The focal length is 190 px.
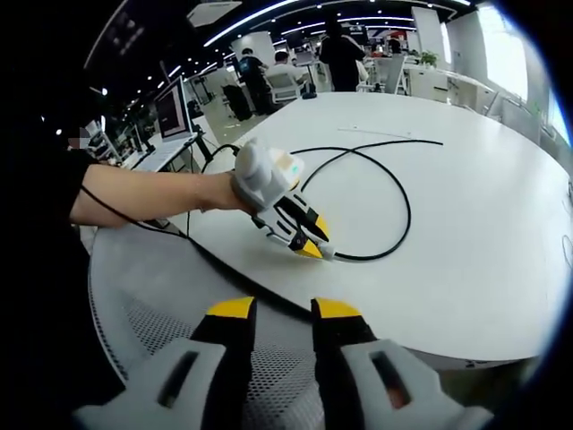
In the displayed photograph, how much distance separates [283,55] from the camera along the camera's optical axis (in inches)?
73.07

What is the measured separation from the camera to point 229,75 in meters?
2.996

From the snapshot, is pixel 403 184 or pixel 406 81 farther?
pixel 406 81

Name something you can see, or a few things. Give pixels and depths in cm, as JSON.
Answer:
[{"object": "gland", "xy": [327, 253], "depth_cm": 30.6}]

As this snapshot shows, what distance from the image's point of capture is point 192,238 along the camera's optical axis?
434 mm

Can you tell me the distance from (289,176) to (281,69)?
2.582 meters

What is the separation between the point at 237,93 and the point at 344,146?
142.24 inches

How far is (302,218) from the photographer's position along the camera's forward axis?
0.296m

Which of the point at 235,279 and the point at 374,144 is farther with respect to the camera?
the point at 374,144

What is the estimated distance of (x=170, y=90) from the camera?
0.516 m

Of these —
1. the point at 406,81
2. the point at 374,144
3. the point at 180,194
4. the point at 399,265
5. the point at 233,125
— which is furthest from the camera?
the point at 233,125

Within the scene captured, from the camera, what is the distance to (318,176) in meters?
0.451

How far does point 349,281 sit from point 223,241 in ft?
0.892

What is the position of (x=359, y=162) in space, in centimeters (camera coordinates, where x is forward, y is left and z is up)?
(44.6, -18.5, 14.0)

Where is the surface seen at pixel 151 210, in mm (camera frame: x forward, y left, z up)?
(216, 190, 10)

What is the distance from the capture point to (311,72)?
2.702 metres

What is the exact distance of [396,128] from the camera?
0.522 m

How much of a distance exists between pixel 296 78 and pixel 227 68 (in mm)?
1988
